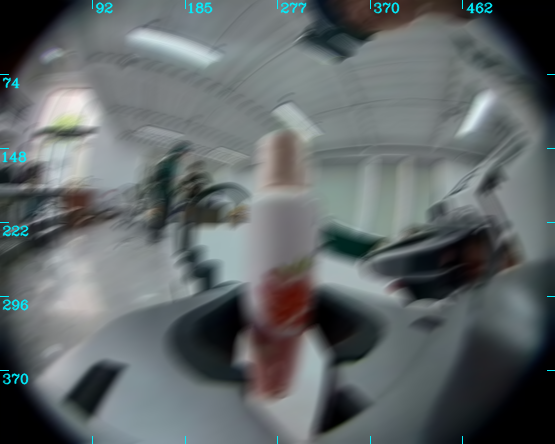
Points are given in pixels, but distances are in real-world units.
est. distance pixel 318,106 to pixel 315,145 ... 168 cm
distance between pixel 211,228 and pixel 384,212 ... 368 cm
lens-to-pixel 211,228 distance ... 113 cm
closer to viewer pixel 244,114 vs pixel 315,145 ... pixel 244,114
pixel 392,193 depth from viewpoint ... 257 cm
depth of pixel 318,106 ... 203 cm
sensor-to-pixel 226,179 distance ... 556 cm
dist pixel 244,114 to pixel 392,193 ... 395 cm
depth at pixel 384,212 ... 271 cm
